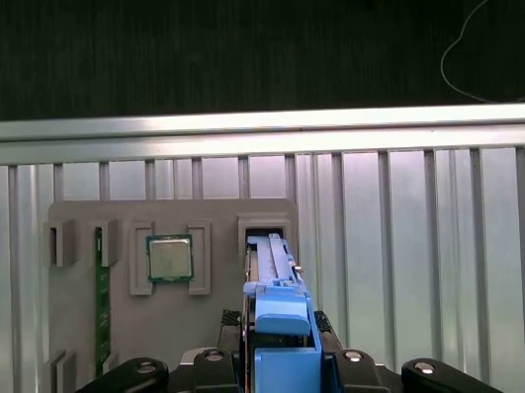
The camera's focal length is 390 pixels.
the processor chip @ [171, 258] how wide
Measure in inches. 1.4 in
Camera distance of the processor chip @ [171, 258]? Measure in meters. 0.311 m
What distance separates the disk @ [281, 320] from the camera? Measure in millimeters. 125 mm
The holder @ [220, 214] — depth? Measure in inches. 12.7 in
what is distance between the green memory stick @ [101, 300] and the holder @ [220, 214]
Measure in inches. 4.5 in
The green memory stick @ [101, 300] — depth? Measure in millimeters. 306 mm
